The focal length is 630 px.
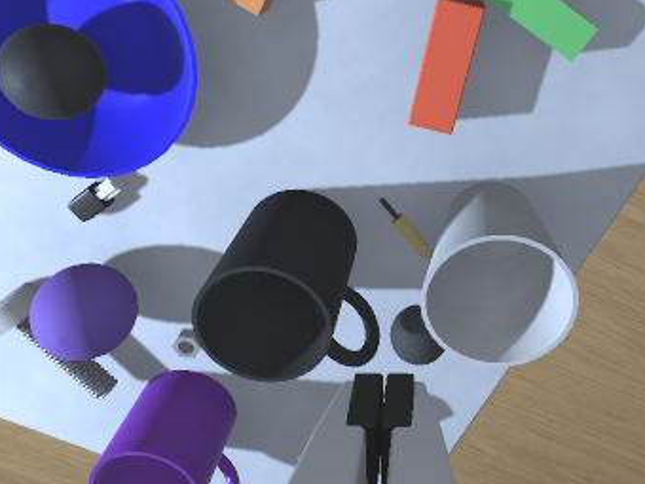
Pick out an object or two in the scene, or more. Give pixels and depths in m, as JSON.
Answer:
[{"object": "plug", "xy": [408, 232], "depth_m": 0.435}, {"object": "cup", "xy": [497, 281], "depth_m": 0.420}, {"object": "mug", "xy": [274, 308], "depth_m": 0.457}, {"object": "block", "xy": [446, 61], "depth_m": 0.351}, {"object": "ball", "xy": [414, 338], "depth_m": 0.441}]

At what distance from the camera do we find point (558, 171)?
40.0cm

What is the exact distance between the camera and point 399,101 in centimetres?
39.8

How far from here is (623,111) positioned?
14.60 inches

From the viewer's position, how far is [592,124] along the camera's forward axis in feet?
1.25

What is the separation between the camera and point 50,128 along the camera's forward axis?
0.44 meters

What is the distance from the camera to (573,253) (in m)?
0.43
